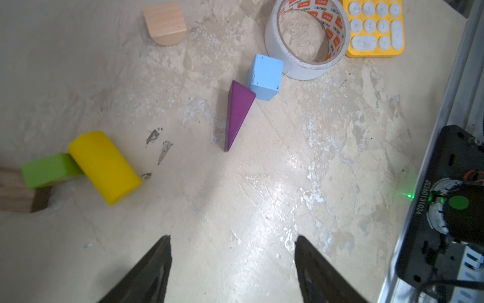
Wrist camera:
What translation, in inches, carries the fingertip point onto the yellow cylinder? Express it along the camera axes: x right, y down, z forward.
-4.4, -1.9, 1.5
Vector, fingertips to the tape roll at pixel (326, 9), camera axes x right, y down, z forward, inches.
4.1, -7.7, 3.7
